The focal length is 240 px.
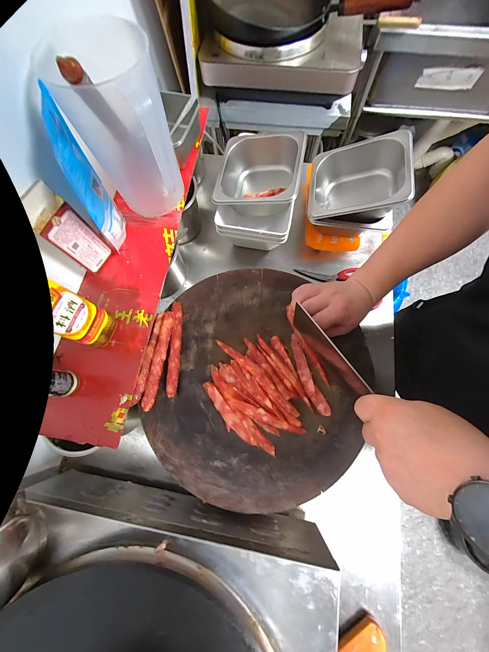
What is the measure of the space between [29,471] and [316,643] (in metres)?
0.46

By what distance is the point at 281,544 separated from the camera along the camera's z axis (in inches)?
12.22

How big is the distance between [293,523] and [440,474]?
267mm

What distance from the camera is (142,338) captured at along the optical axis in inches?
15.20

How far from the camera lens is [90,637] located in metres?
0.23

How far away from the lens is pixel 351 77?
596 millimetres

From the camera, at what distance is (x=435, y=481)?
19.2 centimetres

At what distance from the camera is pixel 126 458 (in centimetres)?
45.5

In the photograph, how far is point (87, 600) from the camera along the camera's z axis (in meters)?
0.25

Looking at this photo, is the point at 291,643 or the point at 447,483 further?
the point at 291,643

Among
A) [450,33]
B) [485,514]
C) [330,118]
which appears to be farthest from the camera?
[450,33]

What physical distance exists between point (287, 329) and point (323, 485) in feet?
0.78

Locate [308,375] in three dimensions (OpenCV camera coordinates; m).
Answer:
(0.103, 0.080, 0.378)

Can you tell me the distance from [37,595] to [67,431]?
170 mm

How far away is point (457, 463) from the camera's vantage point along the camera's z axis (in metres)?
0.18

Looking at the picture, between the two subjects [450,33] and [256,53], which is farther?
[450,33]

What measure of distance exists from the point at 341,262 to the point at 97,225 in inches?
19.11

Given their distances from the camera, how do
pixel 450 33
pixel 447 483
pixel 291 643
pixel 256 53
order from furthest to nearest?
pixel 450 33 → pixel 256 53 → pixel 291 643 → pixel 447 483

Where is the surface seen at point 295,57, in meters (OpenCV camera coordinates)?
(0.129, -0.680, 0.597)

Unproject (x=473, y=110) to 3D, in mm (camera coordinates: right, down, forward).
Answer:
(977, -919, 1004)

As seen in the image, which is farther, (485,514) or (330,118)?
(330,118)

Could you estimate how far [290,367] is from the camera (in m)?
0.39

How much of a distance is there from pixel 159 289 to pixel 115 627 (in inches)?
16.10
